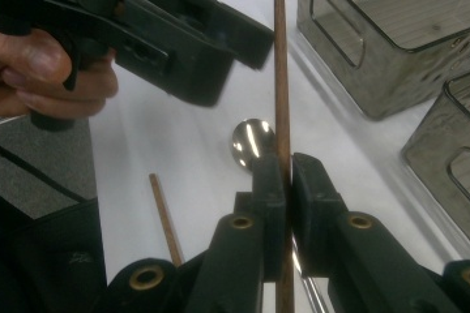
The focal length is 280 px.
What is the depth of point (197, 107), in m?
0.265
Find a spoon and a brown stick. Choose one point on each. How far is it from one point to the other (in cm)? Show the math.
Spoon: pixel (252, 144), depth ~ 23.0 cm
Brown stick: pixel (154, 180), depth ~ 22.8 cm
Offset in the image plane ~ 8.4 cm
Depth offset = 23.0 - 22.8 = 0.2 cm
Distance = sqrt(offset in the image plane**2 + depth offset**2) = sqrt(8.4**2 + 0.2**2) = 8.4 cm
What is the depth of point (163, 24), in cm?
9.0
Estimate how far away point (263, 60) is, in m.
0.168
